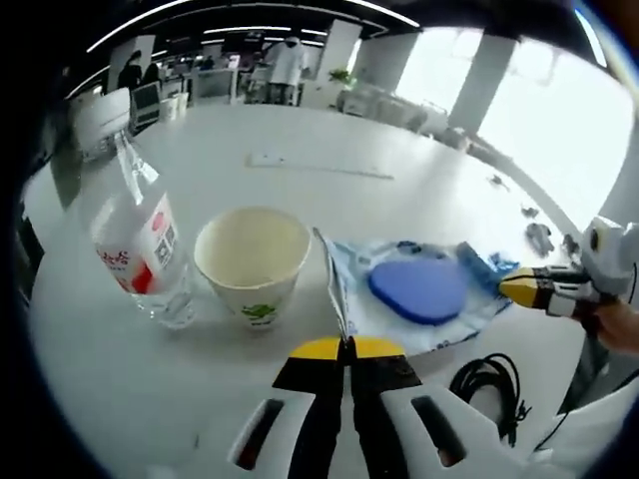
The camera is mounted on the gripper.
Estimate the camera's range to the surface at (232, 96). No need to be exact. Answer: 1416mm
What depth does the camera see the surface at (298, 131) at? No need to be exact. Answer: 509mm
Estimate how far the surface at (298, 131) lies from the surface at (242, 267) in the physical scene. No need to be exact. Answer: 479mm
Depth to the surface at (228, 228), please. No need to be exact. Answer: 133mm
